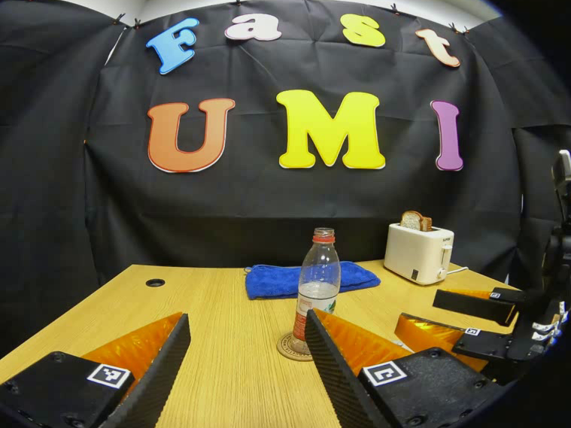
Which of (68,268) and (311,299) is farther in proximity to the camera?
(68,268)

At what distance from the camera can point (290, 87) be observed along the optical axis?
67.3 centimetres

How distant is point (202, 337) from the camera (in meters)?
0.317

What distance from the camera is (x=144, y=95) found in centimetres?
64.5

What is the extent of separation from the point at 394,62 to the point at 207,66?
0.727 metres

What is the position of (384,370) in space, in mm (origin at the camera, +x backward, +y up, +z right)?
(-68, -67, 41)

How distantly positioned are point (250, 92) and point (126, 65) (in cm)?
55.2

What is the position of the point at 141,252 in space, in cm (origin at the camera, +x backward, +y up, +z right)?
(-68.9, -14.6, -47.7)

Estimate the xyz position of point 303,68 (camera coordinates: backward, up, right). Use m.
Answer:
(-0.670, 0.549, 0.080)

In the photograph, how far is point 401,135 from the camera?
73.0 centimetres

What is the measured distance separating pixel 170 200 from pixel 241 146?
28.6 cm

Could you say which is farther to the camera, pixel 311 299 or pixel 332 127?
pixel 332 127

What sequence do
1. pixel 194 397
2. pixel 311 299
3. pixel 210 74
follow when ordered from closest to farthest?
1. pixel 194 397
2. pixel 311 299
3. pixel 210 74

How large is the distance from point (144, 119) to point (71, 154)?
0.949ft

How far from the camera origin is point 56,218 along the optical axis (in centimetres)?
47.8

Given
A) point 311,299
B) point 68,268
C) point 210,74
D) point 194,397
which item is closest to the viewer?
point 194,397

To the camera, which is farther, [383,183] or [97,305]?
[383,183]

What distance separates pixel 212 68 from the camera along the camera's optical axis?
0.672 meters

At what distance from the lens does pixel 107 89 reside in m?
0.600

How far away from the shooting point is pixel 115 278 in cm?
50.2

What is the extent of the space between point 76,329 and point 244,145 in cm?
67.6

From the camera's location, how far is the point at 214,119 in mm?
677

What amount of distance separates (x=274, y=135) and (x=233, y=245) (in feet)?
1.311
